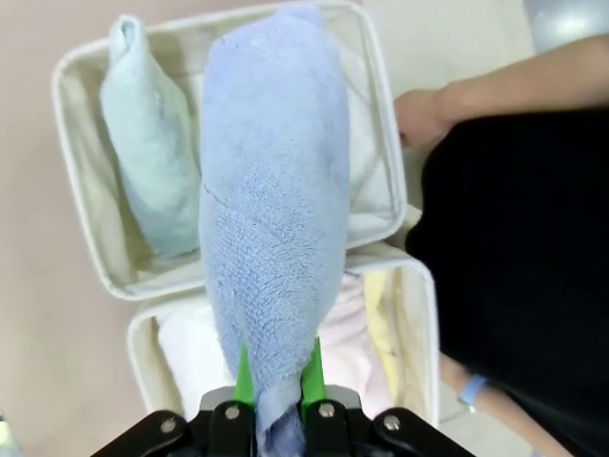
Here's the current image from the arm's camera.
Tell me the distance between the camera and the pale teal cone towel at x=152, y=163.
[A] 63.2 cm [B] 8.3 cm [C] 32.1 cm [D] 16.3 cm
C
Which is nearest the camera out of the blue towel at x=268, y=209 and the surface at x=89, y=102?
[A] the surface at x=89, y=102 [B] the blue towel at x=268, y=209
B
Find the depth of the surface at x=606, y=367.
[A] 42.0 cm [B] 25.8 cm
B
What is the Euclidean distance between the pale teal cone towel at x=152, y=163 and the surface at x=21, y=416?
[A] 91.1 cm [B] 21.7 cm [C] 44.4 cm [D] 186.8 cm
C
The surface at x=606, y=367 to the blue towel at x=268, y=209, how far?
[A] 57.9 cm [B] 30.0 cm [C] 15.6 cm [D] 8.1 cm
B
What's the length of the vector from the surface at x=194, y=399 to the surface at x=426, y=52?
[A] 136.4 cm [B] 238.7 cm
A
